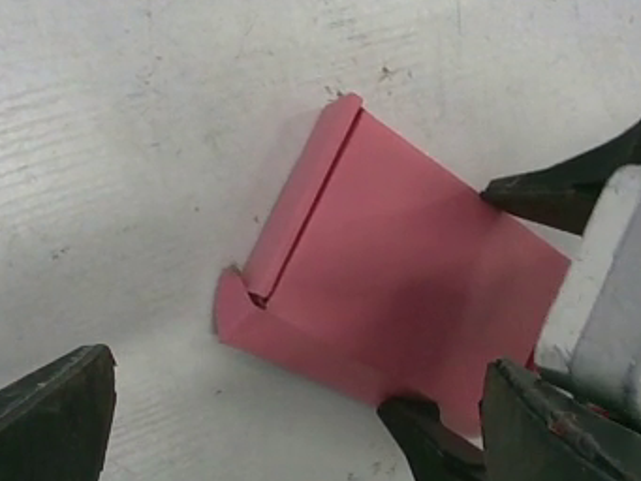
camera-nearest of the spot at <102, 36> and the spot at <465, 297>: The spot at <102, 36>
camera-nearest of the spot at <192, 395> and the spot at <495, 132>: The spot at <192, 395>
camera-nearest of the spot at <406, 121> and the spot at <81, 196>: The spot at <81, 196>
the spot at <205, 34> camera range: 26.7 cm
